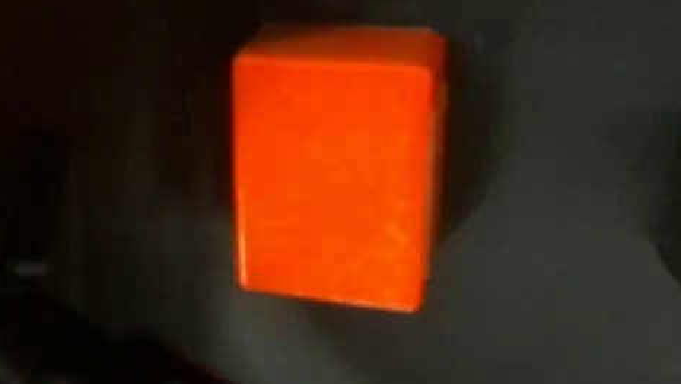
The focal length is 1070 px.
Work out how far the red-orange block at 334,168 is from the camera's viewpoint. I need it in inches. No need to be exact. 6 in
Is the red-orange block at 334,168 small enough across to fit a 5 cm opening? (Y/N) Y
